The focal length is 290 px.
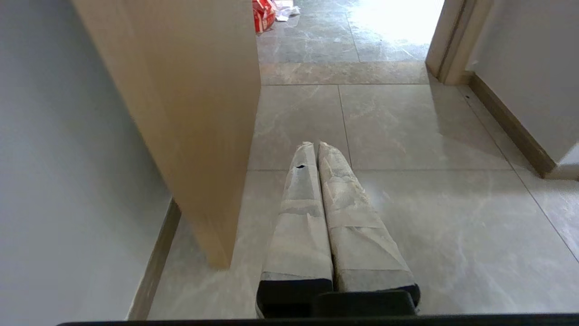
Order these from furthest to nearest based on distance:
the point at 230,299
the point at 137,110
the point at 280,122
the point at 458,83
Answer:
the point at 458,83 > the point at 280,122 > the point at 230,299 > the point at 137,110

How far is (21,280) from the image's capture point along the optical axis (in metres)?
0.438

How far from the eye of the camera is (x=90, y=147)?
1.901ft

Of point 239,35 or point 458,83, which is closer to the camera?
point 239,35

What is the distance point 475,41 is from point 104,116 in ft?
5.059

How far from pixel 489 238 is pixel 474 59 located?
96.2 centimetres

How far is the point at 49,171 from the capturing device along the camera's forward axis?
0.482 meters

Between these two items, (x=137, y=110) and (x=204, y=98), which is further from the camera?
(x=204, y=98)

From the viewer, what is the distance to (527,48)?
1.145m

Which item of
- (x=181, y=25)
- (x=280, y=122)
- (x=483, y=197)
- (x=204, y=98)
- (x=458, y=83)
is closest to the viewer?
(x=181, y=25)

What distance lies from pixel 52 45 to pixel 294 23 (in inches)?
75.77

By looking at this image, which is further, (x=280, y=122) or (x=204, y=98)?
(x=280, y=122)

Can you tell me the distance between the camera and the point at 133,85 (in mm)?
404

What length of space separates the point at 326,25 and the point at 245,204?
164.0cm

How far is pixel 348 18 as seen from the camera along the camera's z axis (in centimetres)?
220.1

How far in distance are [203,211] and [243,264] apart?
0.303m

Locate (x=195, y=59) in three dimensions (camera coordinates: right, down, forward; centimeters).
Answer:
(-17.9, -21.0, 56.5)

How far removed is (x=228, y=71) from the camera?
2.769ft

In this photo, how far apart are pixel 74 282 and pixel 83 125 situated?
11.52 inches

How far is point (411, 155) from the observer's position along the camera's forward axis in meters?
1.169

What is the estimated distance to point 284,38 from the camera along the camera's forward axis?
77.56 inches

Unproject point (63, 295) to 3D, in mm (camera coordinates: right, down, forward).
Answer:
(-393, 222, 514)

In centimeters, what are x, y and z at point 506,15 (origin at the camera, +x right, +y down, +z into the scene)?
(92.9, -65.3, 124.7)
